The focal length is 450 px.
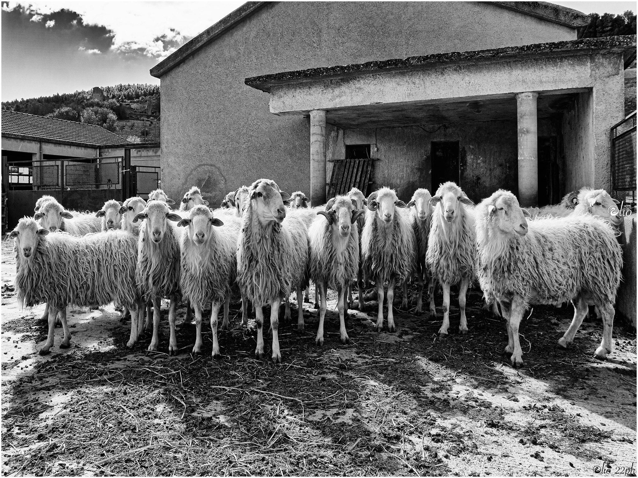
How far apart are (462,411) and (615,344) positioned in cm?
278

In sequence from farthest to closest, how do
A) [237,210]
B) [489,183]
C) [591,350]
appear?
[489,183] > [237,210] > [591,350]

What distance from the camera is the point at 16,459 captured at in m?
3.36

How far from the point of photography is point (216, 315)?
5520 millimetres

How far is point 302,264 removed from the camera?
612 cm

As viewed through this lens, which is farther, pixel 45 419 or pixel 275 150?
pixel 275 150

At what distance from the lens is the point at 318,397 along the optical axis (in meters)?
4.26

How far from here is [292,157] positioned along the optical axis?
13.5m

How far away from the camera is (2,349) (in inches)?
227

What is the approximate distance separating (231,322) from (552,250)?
4.51m

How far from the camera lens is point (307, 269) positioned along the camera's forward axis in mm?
6551

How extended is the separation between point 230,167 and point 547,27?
951cm

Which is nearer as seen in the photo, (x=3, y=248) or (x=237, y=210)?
(x=237, y=210)

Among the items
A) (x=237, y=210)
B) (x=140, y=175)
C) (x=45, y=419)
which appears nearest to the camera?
(x=45, y=419)

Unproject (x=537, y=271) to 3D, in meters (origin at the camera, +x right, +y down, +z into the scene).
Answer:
(2.44, 0.36, 5.05)

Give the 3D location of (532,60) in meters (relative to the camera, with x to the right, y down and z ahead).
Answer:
(3.97, -3.32, 8.43)

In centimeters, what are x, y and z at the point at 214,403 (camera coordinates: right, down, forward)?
(-97, 153, 419)

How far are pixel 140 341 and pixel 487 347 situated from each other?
4460 millimetres

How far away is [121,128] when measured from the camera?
1841 inches

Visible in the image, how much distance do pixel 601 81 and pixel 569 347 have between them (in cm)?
529

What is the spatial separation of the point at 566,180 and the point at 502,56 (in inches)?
170

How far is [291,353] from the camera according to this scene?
5449 mm

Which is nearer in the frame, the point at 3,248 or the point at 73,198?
the point at 3,248
